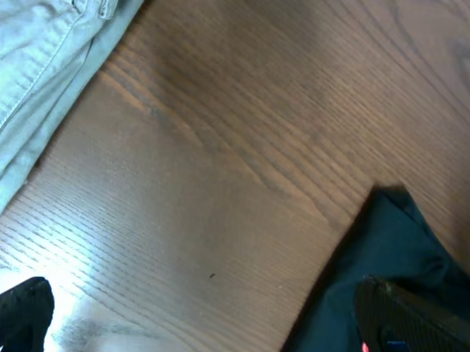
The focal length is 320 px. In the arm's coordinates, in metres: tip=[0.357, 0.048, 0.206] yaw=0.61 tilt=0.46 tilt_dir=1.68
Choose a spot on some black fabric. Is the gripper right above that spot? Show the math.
Black fabric: pixel (391, 248)
Going straight down, the gripper lands at: (150, 201)
Gap right in the image ≈ 0.263 m
Gap up in the image ≈ -0.055 m
Image right, in the arm's axes = (cos(yaw), sin(yaw)) = (cos(0.61), sin(0.61)) = (0.820, 0.573)
Image up, in the arm's axes = (-sin(yaw), cos(yaw)) = (-0.573, 0.820)
Move = gap right × image right + gap up × image up = 0.263 × (0.820, 0.573) + (-0.055) × (-0.573, 0.820) = (0.247, 0.106) m
Goal = tip + move = (0.357, 0.048) + (0.247, 0.106) = (0.604, 0.154) m
Distance to move = √(0.247² + 0.106²) = 0.269 m
Lined up (within 0.02 m)? 0.269 ≥ 0.02, so no
